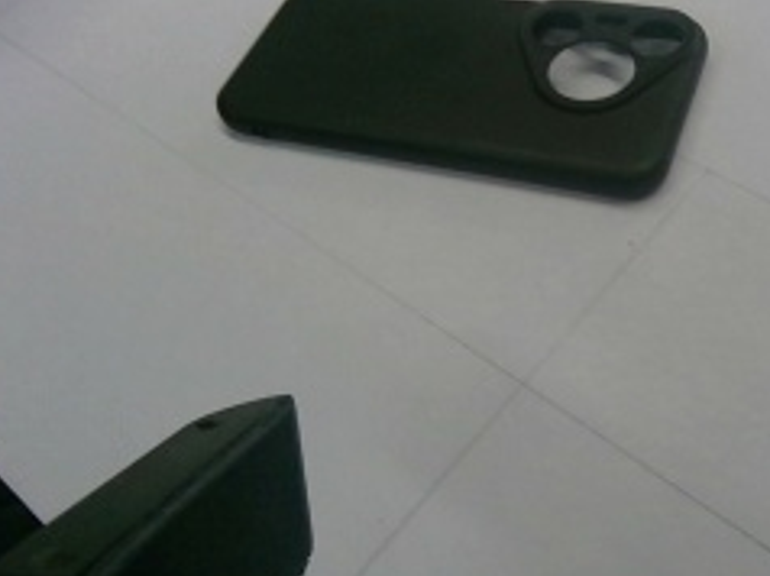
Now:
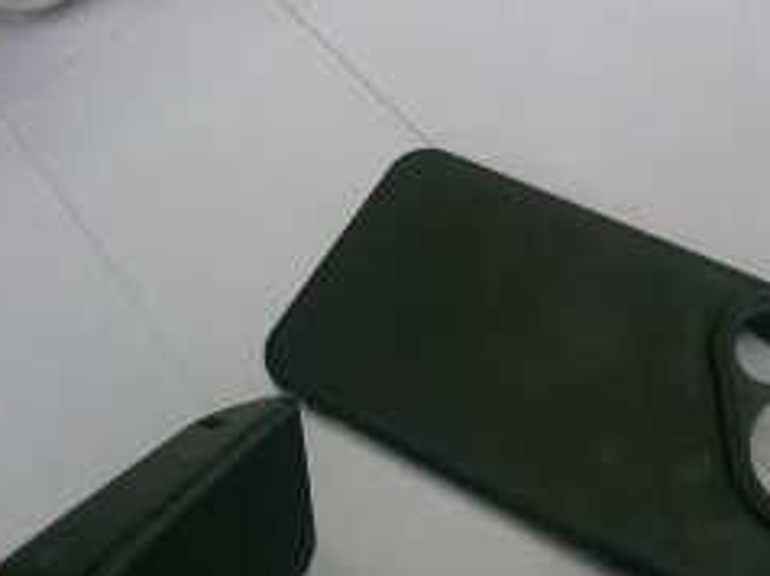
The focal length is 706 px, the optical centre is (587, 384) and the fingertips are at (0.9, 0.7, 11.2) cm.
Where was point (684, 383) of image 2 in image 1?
[501, 51]
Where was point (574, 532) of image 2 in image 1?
[435, 144]
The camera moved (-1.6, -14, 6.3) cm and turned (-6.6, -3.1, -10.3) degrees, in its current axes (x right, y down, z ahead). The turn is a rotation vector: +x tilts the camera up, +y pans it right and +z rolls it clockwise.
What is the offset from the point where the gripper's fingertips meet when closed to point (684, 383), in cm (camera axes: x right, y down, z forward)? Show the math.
Match in image 1: (501, 51)
Lens distortion: small
Without the rotation = (501, 51) rotated by (6.6, 3.1, 10.3) degrees = (607, -61)
Parallax in y = -61 - 383 = -444 px
Pixels from centre = -61 - 384 = -445 px
Depth = (focal length * move down - pixels from centre * move ahead) / parallax = (706 * (-14) - (-445) * 6.3) / (-444) = (-9884 - (-2803.5)) / (-444) = -7080.5 / (-444) = 15.9 cm
Right of the camera = (x - centre x) * depth / focal length = (684 - 587) * 15.9 / 706 = 2.2 cm
Down from the camera = (y - centre y) * depth / focal length = (383 - 384) * 15.9 / 706 = 0.0 cm
Offset = (right, down, depth) - fingertips = (2.2, 0.0, 15.9) - (0.9, 0.7, 11.2) = (1.3, -0.7, 4.7) cm
Between the fingers? no
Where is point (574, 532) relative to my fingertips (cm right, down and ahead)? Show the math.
Match in image 1: (435, 144)
Lens distortion: small
Without the rotation = (435, 144) rotated by (6.6, 3.1, 10.3) degrees = (522, 31)
Parallax in y = 31 - 532 = -501 px
Pixels from centre = 31 - 384 = -353 px
Depth = (focal length * move down - pixels from centre * move ahead) / parallax = (706 * (-14) - (-353) * 6.3) / (-501) = (-9884 - (-2223.9)) / (-501) = -7660.1 / (-501) = 15.3 cm
Right of the camera = (x - centre x) * depth / focal length = (574 - 587) * 15.3 / 706 = -0.3 cm
Down from the camera = (y - centre y) * depth / focal length = (532 - 384) * 15.3 / 706 = 3.2 cm
Offset = (right, down, depth) - fingertips = (-0.3, 3.2, 15.3) - (0.9, 0.7, 11.2) = (-1.2, 2.5, 4.1) cm
Between the fingers? no
